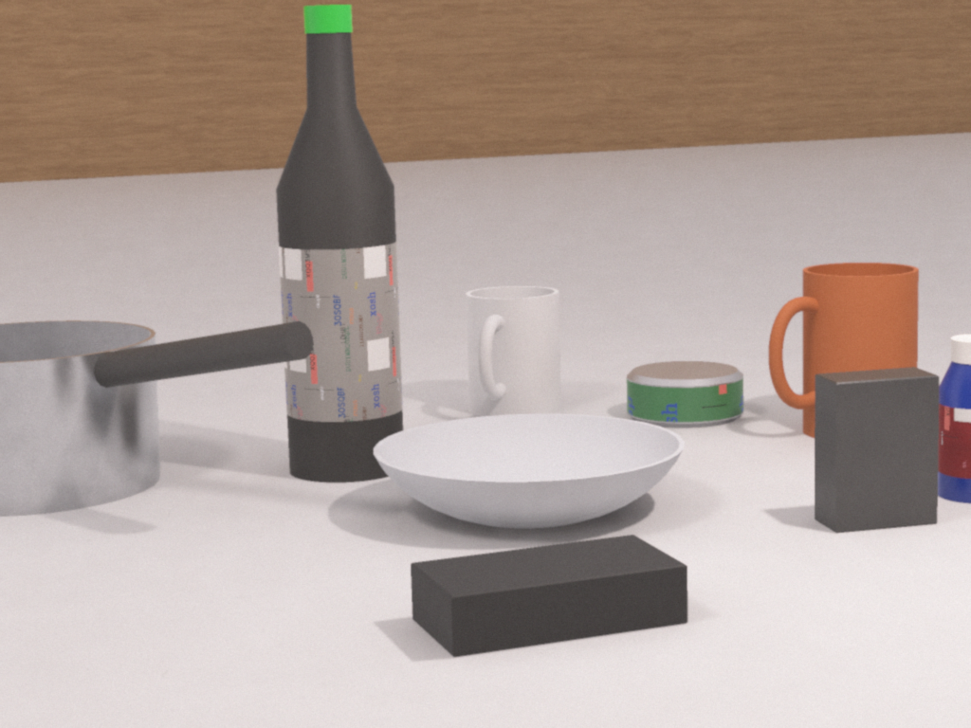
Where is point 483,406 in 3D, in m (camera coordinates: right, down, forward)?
(-0.002, 0.031, 1.376)

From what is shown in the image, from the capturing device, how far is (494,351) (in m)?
1.36

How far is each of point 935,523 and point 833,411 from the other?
9.1cm

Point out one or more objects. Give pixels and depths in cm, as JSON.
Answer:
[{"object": "mug", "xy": [848, 326], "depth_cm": 124.2}, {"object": "box", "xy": [876, 448], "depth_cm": 102.9}]

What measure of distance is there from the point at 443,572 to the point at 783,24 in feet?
12.87

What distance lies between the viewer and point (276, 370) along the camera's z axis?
5.258ft

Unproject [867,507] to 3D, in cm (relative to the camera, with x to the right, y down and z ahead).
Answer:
(21.3, 8.0, 103.3)

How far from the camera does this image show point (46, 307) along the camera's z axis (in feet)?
6.68

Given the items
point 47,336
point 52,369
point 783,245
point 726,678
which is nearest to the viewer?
point 726,678

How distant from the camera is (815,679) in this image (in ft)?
2.63

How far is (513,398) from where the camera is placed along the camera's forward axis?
53.76 inches

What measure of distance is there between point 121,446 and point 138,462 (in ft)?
0.07

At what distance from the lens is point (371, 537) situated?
1.05 m

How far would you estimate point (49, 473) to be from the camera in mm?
1124

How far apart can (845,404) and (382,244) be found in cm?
32.1

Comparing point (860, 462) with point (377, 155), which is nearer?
point (860, 462)

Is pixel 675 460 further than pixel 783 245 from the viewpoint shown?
No

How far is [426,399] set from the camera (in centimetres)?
145.2
